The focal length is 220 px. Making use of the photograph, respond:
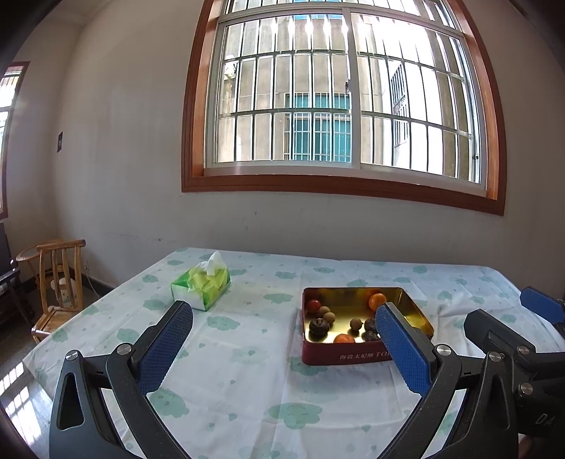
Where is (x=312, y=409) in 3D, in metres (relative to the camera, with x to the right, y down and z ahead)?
(0.039, 0.229, 0.225)

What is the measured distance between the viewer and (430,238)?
2.468ft

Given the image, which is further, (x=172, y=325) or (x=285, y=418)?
(x=285, y=418)

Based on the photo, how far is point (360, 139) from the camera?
0.808 metres

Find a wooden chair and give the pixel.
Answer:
[58, 282]

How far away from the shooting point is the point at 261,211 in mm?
877

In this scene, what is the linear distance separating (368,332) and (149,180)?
115.8 centimetres

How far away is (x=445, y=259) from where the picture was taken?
2.472ft

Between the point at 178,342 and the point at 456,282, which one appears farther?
the point at 456,282

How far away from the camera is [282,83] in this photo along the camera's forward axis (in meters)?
0.905

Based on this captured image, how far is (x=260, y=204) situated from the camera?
0.871 m

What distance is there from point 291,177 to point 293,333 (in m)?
0.594

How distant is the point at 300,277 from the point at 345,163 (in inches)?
21.90

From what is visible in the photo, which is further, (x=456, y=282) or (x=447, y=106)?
(x=447, y=106)

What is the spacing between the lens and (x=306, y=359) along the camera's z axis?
1.006ft

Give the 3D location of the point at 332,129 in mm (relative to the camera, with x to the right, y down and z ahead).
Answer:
(232, -528, 933)

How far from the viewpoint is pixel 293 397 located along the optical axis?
24.6 centimetres

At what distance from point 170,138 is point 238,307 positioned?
2.905 feet
